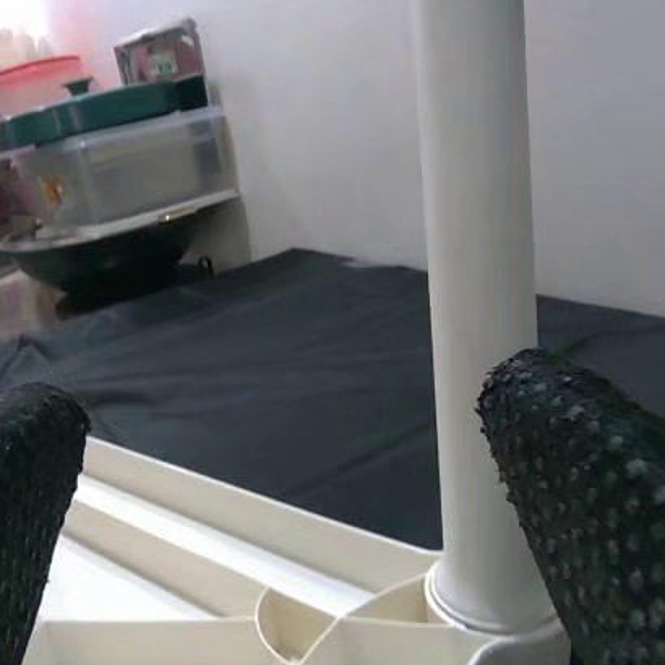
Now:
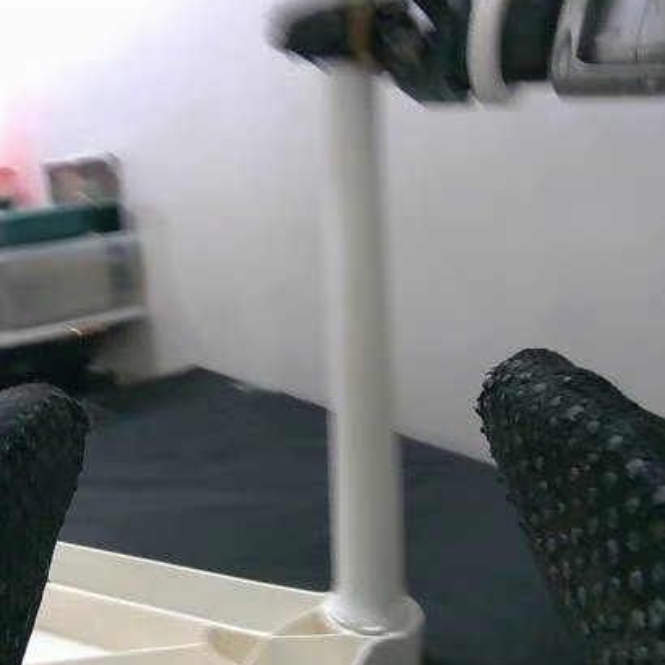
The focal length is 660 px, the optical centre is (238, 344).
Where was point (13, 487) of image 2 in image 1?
on the gripper
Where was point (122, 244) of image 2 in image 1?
[206, 121]
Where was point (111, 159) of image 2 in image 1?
[189, 25]
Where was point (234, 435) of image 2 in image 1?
[355, 313]
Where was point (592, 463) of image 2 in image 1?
on the gripper
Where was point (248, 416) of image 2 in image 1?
[367, 292]
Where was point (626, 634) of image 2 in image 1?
on the gripper
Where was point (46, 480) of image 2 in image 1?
on the gripper
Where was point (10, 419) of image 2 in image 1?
on the gripper
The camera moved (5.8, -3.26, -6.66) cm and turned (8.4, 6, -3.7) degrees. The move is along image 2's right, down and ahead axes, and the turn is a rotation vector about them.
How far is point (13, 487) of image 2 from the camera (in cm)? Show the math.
In image 1: it moves with the camera, so can't triangulate
Depth: about 7.4 cm
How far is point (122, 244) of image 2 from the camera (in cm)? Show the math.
In image 1: (206, 121)
Lens distortion: small
Corrected for the turn = (206, 121) rotated by (-8.4, -6, 3.7) degrees = (150, 219)
Shift in x = 150 - 122 = 28 px
Pixels from centre = 150 - 238 = -88 px
Depth = (focal length * move right - pixels from centre * move ahead) / shift = (660 * 5.8 - (-88) * (-6.66)) / 28 = (3828 - 586.08) / 28 = 3241.92 / 28 = 115.8 cm
